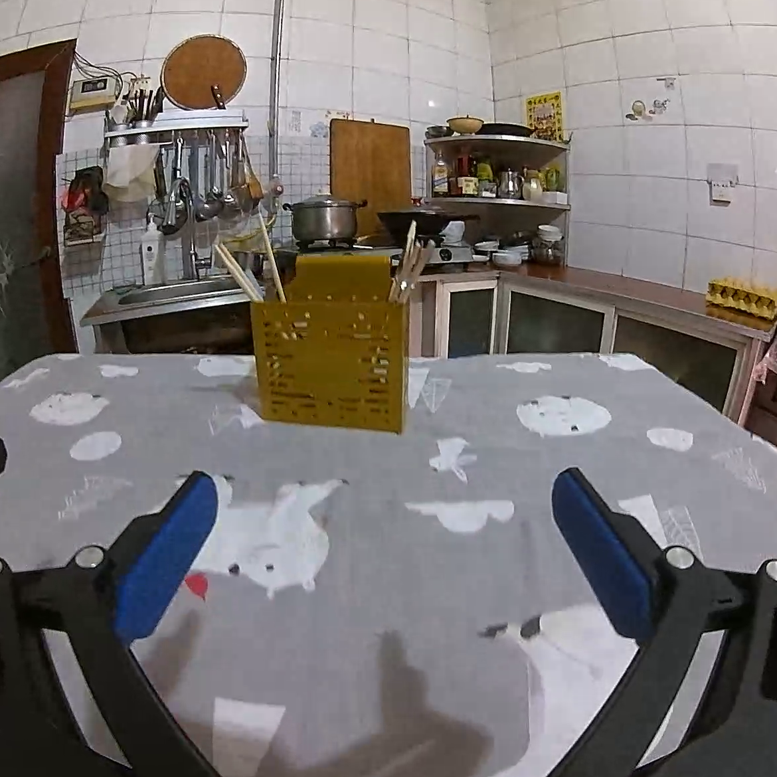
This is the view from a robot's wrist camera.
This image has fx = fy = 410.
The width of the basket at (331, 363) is 15.3 cm.
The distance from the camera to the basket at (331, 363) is 39.2 cm.
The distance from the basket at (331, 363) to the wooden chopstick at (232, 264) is 13.6 cm.
